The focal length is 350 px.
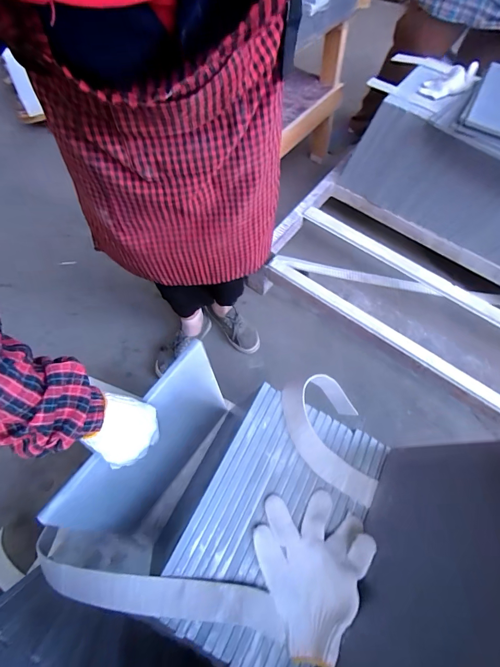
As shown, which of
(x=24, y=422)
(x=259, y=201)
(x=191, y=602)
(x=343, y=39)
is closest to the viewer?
(x=24, y=422)

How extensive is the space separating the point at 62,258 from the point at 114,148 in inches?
40.19

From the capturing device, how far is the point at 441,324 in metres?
1.153

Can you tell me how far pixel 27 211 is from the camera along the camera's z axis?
4.378 ft

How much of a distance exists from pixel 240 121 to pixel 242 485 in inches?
19.38

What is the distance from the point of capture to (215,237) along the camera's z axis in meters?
0.665

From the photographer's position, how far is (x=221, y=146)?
0.502 m

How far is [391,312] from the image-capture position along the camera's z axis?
1.195 meters

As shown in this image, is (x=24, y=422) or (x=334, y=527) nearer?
(x=24, y=422)

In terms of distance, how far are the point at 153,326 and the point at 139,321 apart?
0.063 meters

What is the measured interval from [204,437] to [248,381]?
321mm

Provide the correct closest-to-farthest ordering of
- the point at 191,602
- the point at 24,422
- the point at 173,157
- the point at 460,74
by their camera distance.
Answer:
the point at 24,422
the point at 191,602
the point at 173,157
the point at 460,74

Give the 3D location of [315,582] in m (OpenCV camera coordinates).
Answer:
(0.075, 0.286, 0.404)

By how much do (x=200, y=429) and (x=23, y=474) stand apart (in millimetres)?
550

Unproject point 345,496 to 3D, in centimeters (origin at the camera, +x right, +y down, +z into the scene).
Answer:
(12.6, 21.4, 46.1)

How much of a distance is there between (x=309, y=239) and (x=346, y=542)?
1.044 m

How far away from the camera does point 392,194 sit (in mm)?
1128

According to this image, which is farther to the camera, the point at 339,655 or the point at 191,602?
the point at 191,602

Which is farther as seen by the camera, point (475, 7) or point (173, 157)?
point (475, 7)

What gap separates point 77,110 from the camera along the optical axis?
0.439 m

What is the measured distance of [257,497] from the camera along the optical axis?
459mm

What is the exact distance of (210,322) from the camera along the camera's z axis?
3.675 ft

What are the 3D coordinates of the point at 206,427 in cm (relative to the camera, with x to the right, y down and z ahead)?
(-9.3, 20.2, 75.8)
